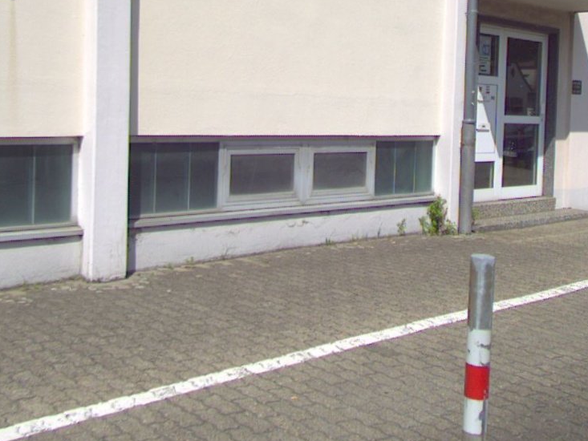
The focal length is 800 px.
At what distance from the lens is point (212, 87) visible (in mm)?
6491

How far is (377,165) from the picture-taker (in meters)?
8.05

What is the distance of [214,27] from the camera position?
6.43 meters

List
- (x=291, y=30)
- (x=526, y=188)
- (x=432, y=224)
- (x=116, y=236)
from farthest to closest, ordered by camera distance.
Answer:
(x=526, y=188), (x=432, y=224), (x=291, y=30), (x=116, y=236)

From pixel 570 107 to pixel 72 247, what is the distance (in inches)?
287

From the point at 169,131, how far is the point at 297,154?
1459mm

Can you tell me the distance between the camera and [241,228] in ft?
22.5

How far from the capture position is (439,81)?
28.0 feet

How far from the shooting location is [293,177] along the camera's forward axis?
7.24 meters

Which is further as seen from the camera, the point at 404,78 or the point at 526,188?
the point at 526,188

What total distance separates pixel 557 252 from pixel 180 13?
13.8 ft

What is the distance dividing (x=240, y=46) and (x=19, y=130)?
2.06 metres

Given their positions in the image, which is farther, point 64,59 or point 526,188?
point 526,188

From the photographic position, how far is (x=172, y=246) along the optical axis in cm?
640

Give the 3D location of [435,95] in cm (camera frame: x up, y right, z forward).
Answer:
(128, 151, 850)

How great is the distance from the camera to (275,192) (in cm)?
716

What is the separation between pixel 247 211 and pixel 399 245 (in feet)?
5.54

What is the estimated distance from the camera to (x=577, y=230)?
361 inches

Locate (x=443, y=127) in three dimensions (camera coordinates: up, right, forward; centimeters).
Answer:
(97, 162, 864)

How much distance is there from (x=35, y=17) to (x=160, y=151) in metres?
1.41

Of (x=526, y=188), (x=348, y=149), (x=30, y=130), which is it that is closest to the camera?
(x=30, y=130)

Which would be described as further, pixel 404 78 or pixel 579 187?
pixel 579 187

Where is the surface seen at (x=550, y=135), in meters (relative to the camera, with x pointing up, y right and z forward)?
(1.08, 3.33, 10.40)
